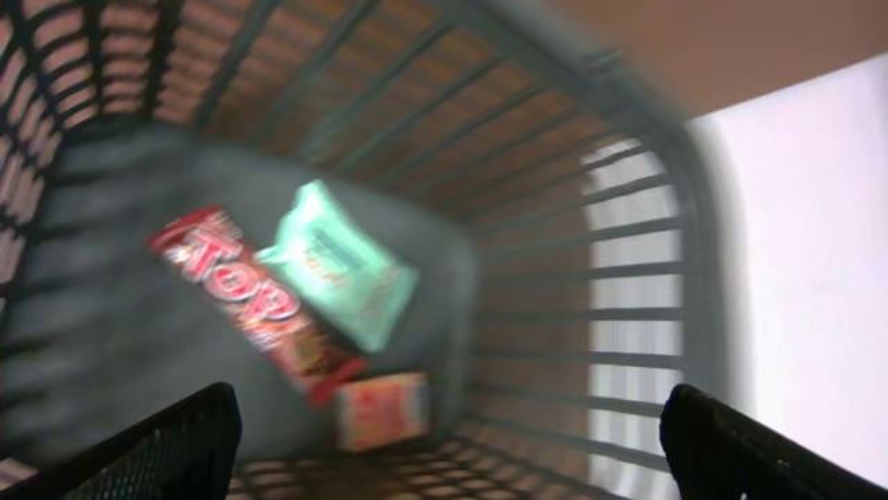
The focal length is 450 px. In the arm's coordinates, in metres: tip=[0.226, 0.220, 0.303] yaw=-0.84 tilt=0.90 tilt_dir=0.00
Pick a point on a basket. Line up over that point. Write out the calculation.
Basket: pixel (491, 140)
Spot straight below the gripper: (177, 349)
Offset right in the image ~ 0.157 m
Offset up in the image ~ 0.149 m
Image right, in the arm's axes = (cos(yaw), sin(yaw)) = (cos(-0.84), sin(-0.84)) = (0.667, -0.745)
Image up, in the arm's axes = (-sin(yaw), cos(yaw)) = (0.745, 0.667)
Move = offset right * image right + offset up * image up = 0.157 * (0.667, -0.745) + 0.149 * (0.745, 0.667) = (0.216, -0.018) m
Goal = tip + move = (0.226, 0.220) + (0.216, -0.018) = (0.442, 0.202) m
Length of the move = sqrt(0.216**2 + (-0.018)**2) = 0.217 m
Lined up already (within 0.02 m)? 0.217 >= 0.02, so no
